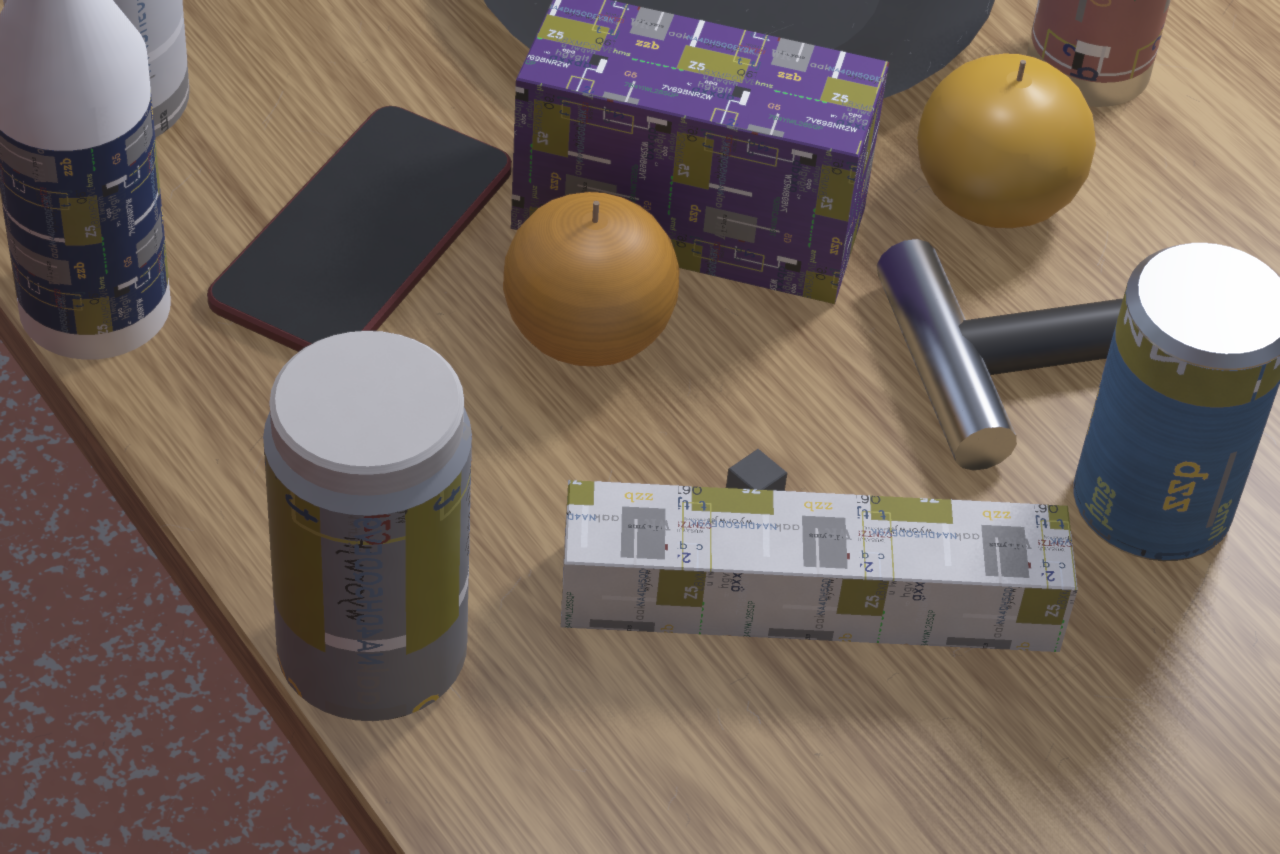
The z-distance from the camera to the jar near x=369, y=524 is 949 millimeters.
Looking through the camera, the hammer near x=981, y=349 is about 1160 millimeters away.
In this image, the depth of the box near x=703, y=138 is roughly 1153 millimeters.
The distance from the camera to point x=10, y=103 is 1056 millimeters.
